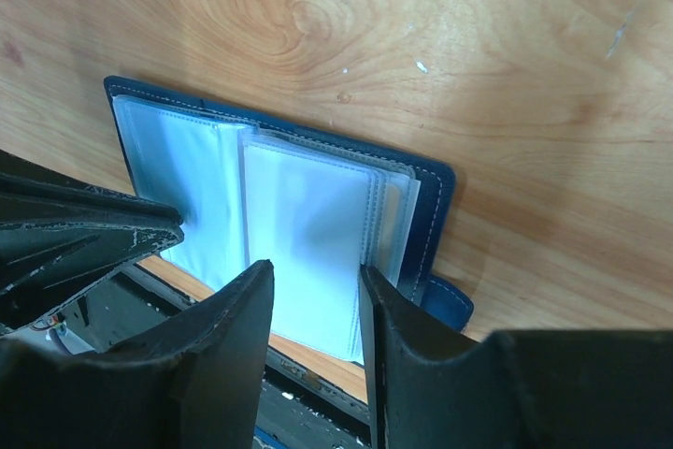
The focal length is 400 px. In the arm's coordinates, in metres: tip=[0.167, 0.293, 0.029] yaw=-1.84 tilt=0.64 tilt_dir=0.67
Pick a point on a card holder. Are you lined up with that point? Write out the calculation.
Card holder: pixel (293, 206)
Spot straight below the gripper: (329, 257)
Offset right in the image: about -0.015 m
Offset up in the image: about 0.019 m
Image right, in the arm's axes = (cos(yaw), sin(yaw)) = (cos(-1.84), sin(-1.84)) = (-0.266, -0.964)
Image up, in the arm's axes = (-sin(yaw), cos(yaw)) = (0.964, -0.266)
Move = offset right * image right + offset up * image up = -0.015 * (-0.266, -0.964) + 0.019 * (0.964, -0.266) = (0.022, 0.009) m
New position = tip + move = (0.167, 0.293) + (0.022, 0.009) = (0.189, 0.302) m
Length of the move = sqrt(0.022^2 + 0.009^2) = 0.024 m
Lined up (within 0.02 m)? 0.024 >= 0.02, so no
